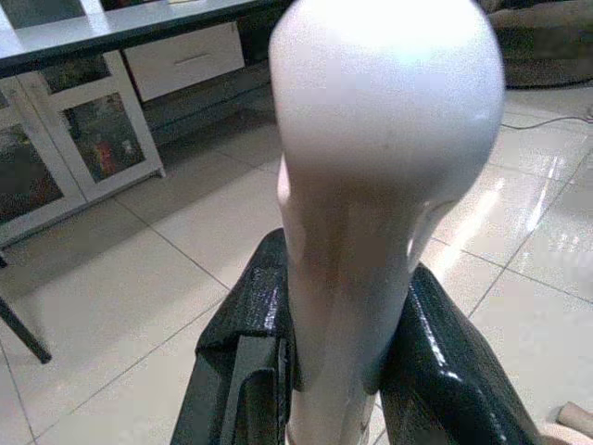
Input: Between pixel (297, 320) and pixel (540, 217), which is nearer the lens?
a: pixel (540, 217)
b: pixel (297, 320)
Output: b
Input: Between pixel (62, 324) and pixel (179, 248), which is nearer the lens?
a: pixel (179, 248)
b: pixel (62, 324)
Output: b
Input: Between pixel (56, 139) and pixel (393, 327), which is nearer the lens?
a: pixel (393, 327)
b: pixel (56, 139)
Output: a
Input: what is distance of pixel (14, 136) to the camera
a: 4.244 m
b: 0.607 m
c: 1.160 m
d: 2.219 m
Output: c
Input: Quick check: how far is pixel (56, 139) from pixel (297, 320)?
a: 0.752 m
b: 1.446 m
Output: b
